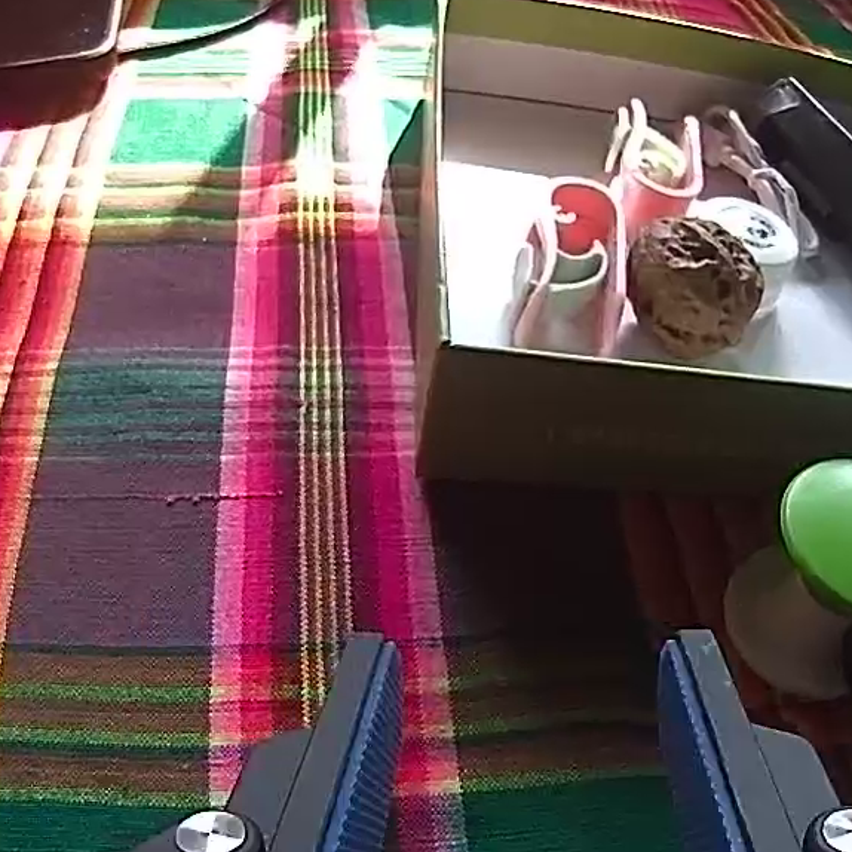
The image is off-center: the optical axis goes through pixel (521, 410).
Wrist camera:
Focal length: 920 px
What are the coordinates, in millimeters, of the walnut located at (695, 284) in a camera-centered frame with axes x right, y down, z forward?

35, -29, 184

